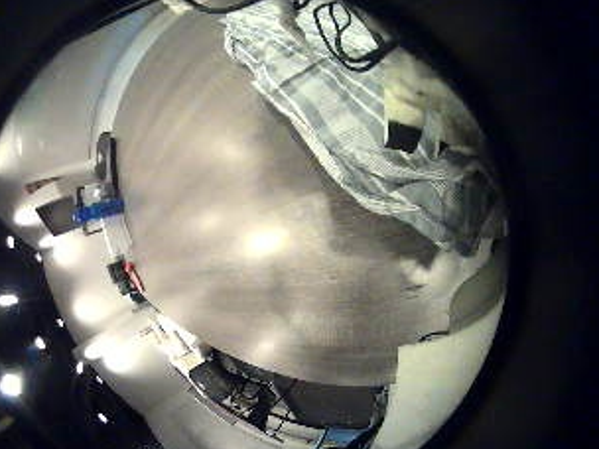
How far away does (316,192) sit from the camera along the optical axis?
0.148 m

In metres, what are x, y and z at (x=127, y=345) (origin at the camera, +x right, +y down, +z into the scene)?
(-3.913, 2.978, 1.062)

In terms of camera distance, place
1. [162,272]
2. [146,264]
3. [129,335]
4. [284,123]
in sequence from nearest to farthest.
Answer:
[284,123], [162,272], [146,264], [129,335]

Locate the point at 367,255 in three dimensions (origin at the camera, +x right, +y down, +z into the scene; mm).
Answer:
(68, 28, 145)

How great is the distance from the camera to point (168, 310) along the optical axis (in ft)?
1.165

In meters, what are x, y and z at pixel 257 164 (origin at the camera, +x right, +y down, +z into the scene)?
(-0.043, -0.069, 0.157)

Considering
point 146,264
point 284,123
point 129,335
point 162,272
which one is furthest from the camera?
point 129,335

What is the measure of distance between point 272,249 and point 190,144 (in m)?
0.208

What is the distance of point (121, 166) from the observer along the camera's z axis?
291 mm

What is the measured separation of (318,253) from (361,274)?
51 millimetres

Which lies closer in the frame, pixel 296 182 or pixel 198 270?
pixel 296 182

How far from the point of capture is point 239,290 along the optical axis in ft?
0.665

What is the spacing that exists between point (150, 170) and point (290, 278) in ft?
1.265

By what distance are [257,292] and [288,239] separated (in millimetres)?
98

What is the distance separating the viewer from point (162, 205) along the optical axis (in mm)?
227

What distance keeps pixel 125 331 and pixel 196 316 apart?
482.9 cm

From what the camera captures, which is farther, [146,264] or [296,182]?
[146,264]

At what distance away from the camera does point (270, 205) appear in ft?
0.535

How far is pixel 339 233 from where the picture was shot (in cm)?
14.9

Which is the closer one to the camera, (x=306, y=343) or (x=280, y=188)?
(x=280, y=188)

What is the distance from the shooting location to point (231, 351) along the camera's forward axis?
26.0 cm

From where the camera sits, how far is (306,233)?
15.8cm

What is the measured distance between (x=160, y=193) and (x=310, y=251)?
324 millimetres
